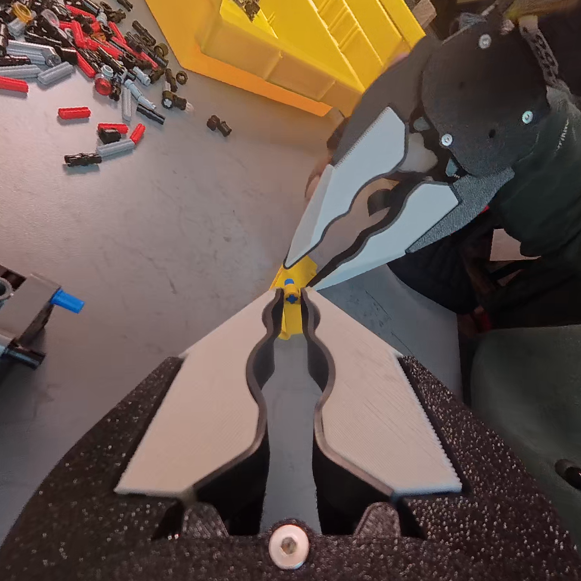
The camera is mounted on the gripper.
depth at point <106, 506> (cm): 5.8
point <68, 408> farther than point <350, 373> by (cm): 3.3
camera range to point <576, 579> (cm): 4.6
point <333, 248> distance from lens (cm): 29.6
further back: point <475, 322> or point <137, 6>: point <475, 322>
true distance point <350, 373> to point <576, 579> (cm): 5.5
